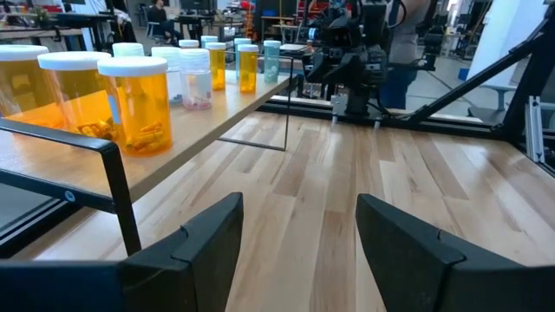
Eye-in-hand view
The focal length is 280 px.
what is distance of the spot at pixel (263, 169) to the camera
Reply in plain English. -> The z-distance from the camera to the spot at pixel (263, 169) is 50.1cm.
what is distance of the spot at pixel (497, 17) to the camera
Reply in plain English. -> The z-distance from the camera to the spot at pixel (497, 17) is 326.9cm.
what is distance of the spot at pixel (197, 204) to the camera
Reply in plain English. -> The z-distance from the camera to the spot at pixel (197, 204) is 40.1cm.
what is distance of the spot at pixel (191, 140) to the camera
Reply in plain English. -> The z-distance from the camera to the spot at pixel (191, 140) is 23.8cm.
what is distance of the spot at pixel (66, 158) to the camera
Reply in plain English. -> The z-distance from the camera to the spot at pixel (66, 158) is 20.3cm.
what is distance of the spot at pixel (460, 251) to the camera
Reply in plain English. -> The z-distance from the camera to the spot at pixel (460, 251) is 6.4cm.
